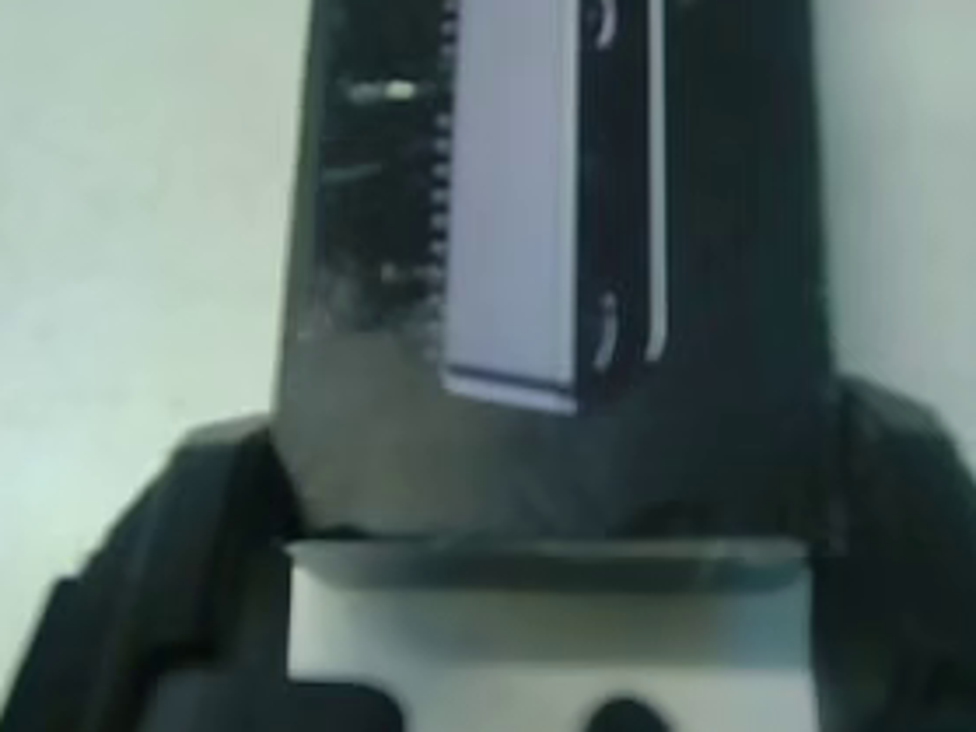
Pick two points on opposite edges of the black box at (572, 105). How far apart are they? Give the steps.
Real size ≈ 5.5 cm
Edge pixels: (306, 105), (813, 105)
Size in pixels = 813 − 306 = 507 px
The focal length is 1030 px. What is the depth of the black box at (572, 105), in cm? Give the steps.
Depth = focal length × real size / size in pixels = 1030 × 5.5 / 507 = 11.2 cm
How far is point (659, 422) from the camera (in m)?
0.100
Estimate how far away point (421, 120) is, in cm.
11.2
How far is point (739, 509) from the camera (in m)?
0.097
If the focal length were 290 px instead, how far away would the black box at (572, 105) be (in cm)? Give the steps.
Depth = focal length × real size / size in pixels = 290 × 5.5 / 507 = 3.1 cm
